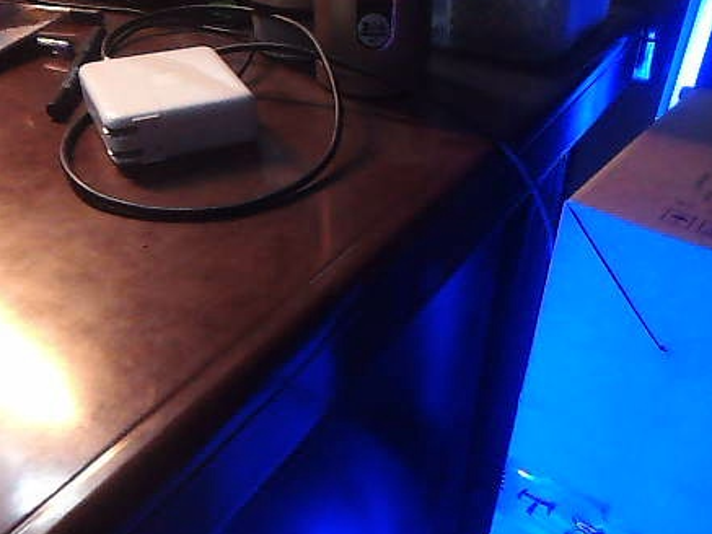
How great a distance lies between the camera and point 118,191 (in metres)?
0.375

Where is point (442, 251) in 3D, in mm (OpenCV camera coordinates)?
(44, -8, 381)

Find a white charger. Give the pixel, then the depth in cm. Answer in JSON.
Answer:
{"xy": [168, 101], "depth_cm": 39.4}

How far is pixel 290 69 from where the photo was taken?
512 millimetres

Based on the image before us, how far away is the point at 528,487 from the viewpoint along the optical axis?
40.6 centimetres

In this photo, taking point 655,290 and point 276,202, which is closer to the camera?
point 655,290

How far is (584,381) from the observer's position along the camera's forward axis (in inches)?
13.76

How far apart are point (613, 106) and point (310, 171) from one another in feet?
1.204

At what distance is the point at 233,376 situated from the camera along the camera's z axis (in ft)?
0.881

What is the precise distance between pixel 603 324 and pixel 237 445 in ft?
0.558

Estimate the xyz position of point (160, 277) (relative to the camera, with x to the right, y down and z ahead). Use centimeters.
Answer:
(-8.3, 0.5, 31.7)

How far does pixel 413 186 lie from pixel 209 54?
15.7cm

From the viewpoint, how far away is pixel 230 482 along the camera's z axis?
271 mm

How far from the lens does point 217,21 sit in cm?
59.0

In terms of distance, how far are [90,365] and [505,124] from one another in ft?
0.924

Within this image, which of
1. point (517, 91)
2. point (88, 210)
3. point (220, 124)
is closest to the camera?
point (88, 210)

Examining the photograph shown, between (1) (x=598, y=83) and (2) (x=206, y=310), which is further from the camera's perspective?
(1) (x=598, y=83)

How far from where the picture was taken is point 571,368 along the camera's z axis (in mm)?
351
